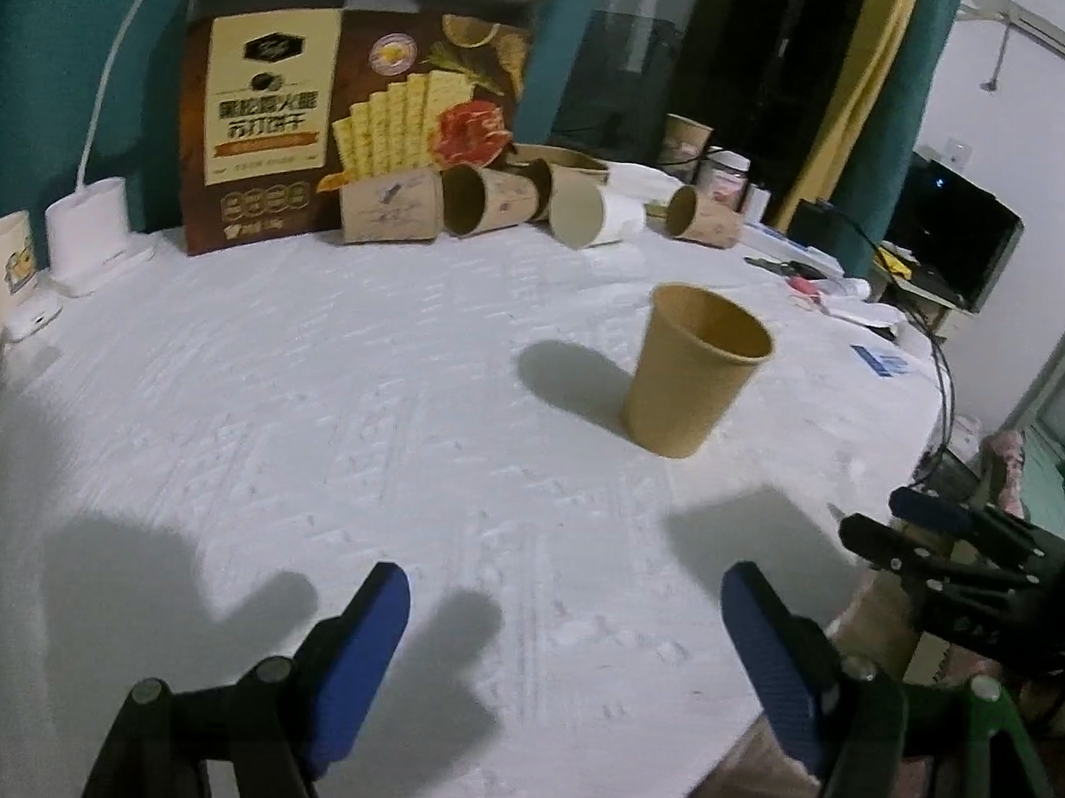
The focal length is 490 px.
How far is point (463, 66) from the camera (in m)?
0.351
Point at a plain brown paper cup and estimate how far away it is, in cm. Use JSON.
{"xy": [703, 347], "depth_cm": 21.6}
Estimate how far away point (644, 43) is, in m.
1.087
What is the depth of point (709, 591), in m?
0.215
